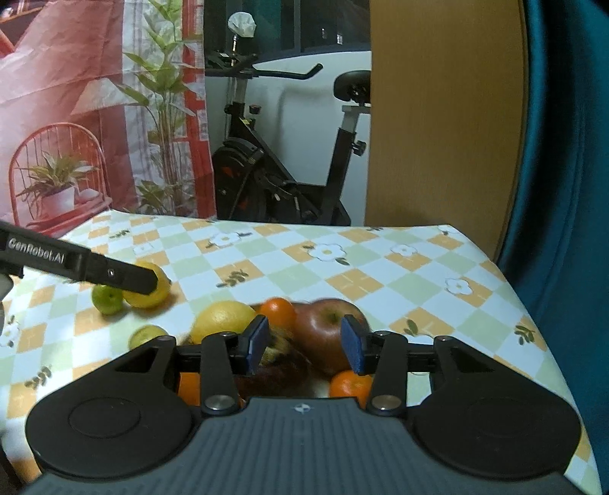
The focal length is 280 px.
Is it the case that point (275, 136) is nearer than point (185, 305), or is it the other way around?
point (185, 305)

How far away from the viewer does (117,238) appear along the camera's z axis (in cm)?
50.2

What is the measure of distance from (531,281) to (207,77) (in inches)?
66.89

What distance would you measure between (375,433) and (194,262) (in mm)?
412

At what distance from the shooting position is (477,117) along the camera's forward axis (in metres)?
0.398

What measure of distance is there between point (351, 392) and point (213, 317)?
12.9 cm

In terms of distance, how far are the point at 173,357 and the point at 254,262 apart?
334 millimetres

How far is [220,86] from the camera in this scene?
4.661ft

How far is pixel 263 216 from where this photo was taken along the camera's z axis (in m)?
1.325

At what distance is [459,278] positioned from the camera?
36.0 cm

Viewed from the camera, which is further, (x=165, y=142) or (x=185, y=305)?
(x=165, y=142)

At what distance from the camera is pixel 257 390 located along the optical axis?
0.175 meters

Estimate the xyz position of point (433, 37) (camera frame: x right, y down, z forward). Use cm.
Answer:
(24.2, -39.4, 37.4)

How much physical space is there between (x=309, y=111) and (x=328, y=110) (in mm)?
111

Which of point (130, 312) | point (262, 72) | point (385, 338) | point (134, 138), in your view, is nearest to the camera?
point (385, 338)

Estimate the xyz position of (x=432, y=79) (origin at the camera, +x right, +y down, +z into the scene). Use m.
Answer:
(0.240, -0.318, 0.418)

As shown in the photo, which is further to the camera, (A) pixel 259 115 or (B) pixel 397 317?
(A) pixel 259 115

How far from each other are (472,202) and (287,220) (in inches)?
34.95

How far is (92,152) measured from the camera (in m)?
0.796

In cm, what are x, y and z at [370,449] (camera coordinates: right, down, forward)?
(1.2, 3.5, 4.1)

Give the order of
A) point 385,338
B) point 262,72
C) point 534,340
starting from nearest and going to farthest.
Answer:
1. point 385,338
2. point 534,340
3. point 262,72

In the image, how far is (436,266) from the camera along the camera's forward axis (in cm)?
39.2

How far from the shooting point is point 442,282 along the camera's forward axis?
1.161 feet
